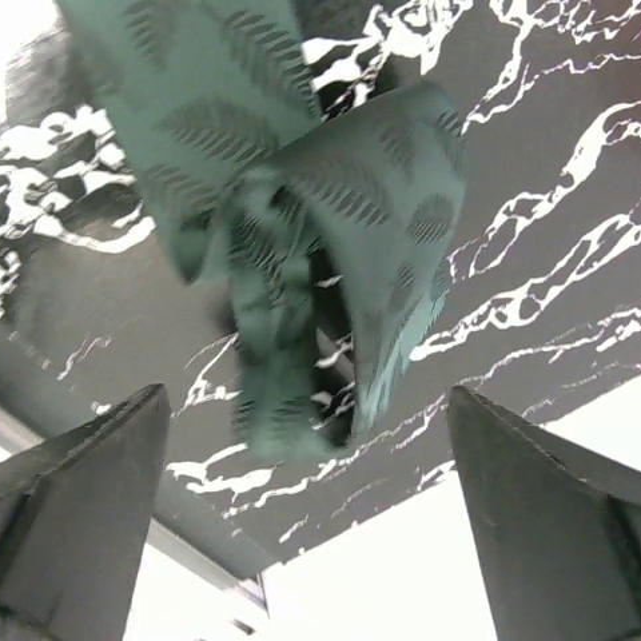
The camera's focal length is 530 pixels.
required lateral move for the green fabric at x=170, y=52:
left
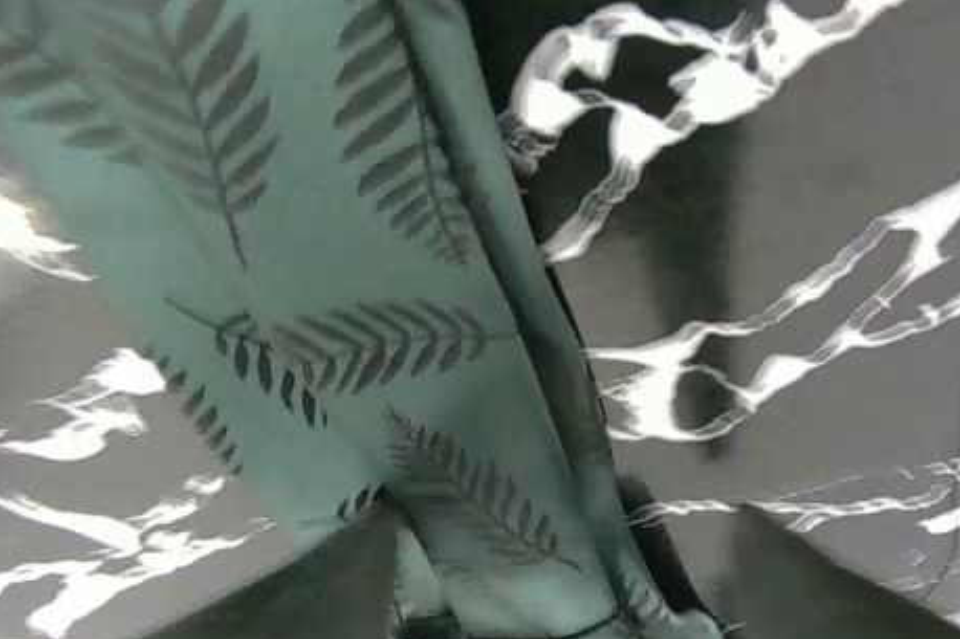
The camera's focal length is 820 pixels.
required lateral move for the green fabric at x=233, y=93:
left
